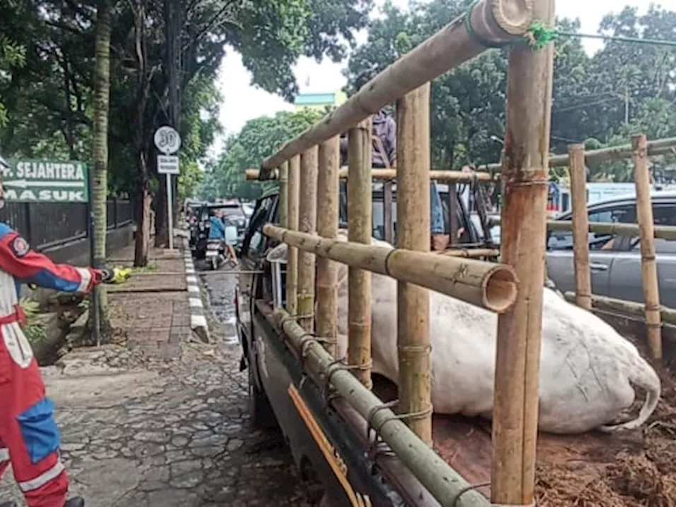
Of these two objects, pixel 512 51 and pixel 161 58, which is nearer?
pixel 512 51

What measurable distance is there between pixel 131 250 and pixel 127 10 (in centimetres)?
755

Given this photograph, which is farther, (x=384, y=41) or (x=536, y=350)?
(x=384, y=41)

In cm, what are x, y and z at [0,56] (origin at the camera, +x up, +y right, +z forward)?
(185, -318, 621)

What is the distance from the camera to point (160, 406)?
4627 mm

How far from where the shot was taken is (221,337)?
7.27 metres

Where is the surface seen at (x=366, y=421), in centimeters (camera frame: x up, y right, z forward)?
(-44, 7, 169)

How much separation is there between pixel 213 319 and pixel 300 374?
6331 mm

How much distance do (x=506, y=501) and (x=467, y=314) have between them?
3.48 ft

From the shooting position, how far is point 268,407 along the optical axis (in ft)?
13.3

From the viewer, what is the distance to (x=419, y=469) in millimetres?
1312

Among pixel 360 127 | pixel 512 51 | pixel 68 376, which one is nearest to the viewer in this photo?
pixel 512 51

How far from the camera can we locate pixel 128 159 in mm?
14588

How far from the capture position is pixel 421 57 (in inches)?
50.4

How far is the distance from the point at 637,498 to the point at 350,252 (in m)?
0.98

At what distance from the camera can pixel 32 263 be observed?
8.66 ft

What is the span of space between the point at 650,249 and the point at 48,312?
22.8 feet

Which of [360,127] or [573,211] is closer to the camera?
[360,127]

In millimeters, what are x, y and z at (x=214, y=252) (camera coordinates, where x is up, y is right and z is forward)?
(15, -2724, 14449)

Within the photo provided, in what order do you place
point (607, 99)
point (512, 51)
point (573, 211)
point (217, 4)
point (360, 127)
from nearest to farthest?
point (512, 51) → point (360, 127) → point (573, 211) → point (217, 4) → point (607, 99)

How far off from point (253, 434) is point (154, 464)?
0.67 meters

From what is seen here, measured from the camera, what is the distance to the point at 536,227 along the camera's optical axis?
1.09m

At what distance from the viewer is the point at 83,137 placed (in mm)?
17429
